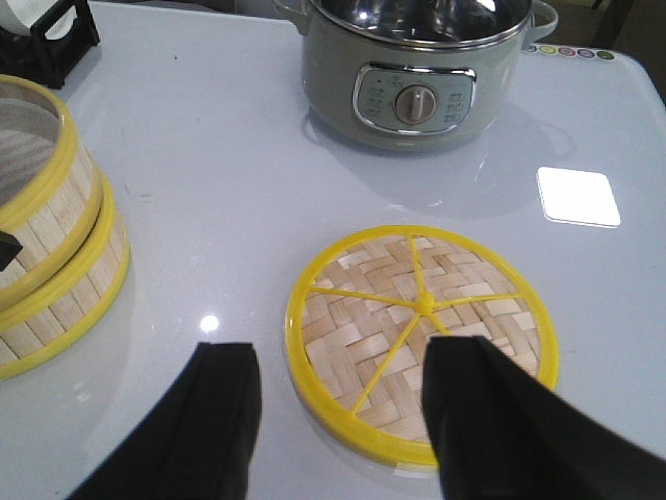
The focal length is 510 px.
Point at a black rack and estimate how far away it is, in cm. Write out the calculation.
Pixel: (33, 57)
Edge pixels: (36, 21), (64, 78)
Apparent span = √((64 − 36)² + (78 − 21)²) = 64 px
Real span ≈ 7.2 cm
Distance = focal length × real span / apparent span = 510 × 7.2 / 64 = 57.4 cm
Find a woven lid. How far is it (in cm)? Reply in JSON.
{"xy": [391, 286], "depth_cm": 42.1}
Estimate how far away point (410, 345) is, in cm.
38.7
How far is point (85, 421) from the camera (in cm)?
37.1
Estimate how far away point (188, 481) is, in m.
0.072
